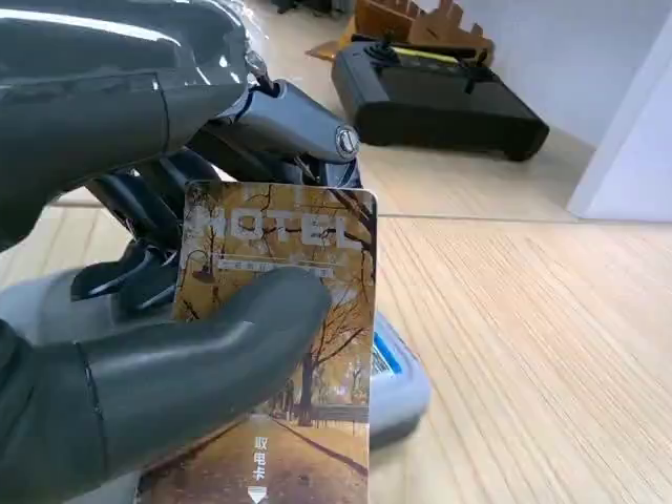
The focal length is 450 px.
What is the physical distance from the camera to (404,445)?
0.138 metres

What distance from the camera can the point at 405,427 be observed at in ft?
0.461

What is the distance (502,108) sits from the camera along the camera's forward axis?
36.2 centimetres

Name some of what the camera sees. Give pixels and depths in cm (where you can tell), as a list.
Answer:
- pale table (581,345)
- shiny printed autumn-scene hotel card (340,368)
- black controller (437,99): 35.2 cm

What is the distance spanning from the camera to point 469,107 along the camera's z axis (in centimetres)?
35.1
